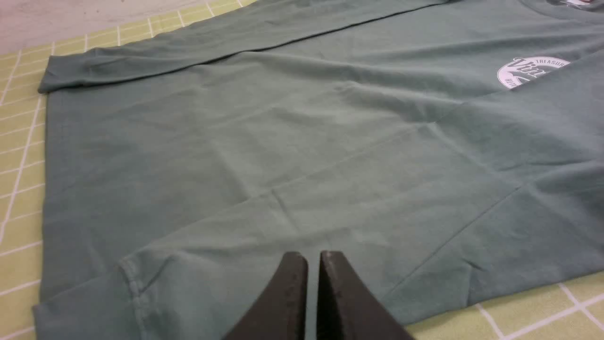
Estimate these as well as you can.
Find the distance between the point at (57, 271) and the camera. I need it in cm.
Approximately 30 centimetres.

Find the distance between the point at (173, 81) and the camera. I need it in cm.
Approximately 50 centimetres.

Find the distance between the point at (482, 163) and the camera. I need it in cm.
Approximately 33 centimetres.

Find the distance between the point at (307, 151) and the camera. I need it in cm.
Approximately 37 centimetres.

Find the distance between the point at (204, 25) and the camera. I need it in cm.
Approximately 62 centimetres.

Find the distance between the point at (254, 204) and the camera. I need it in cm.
Approximately 33 centimetres.

